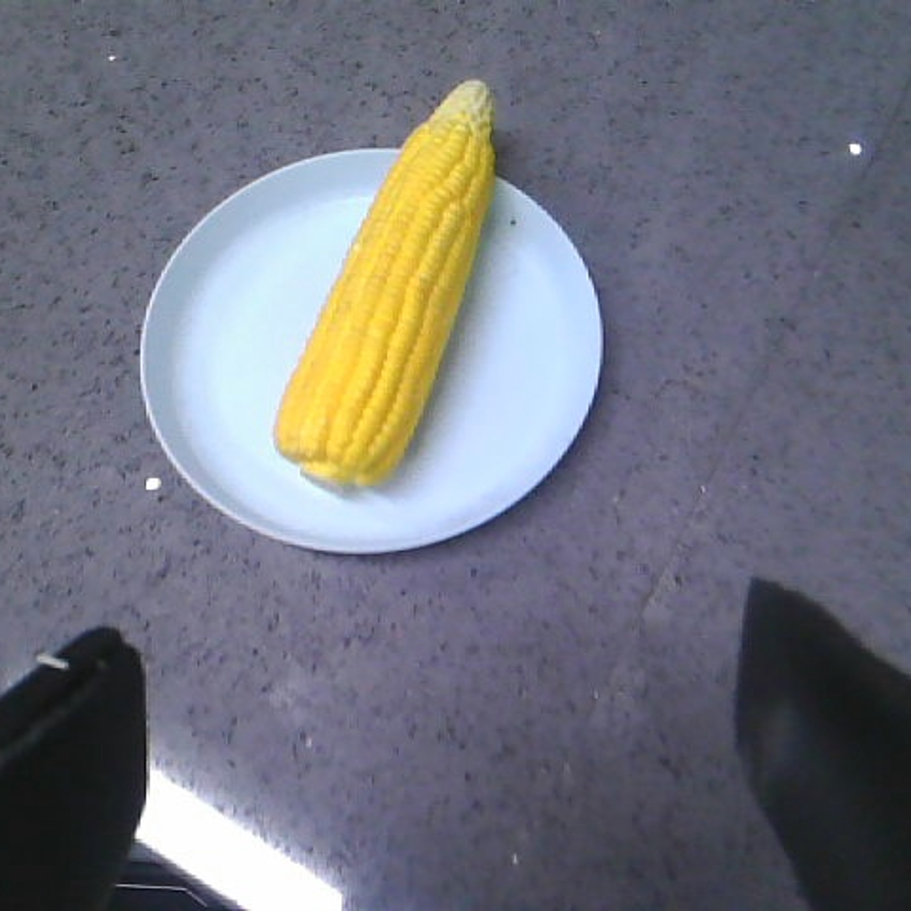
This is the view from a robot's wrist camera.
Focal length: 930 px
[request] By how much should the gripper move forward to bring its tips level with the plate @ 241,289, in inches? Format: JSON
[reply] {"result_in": 11.8}
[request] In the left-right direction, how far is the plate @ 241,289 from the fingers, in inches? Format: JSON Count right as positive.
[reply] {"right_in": -3.4}
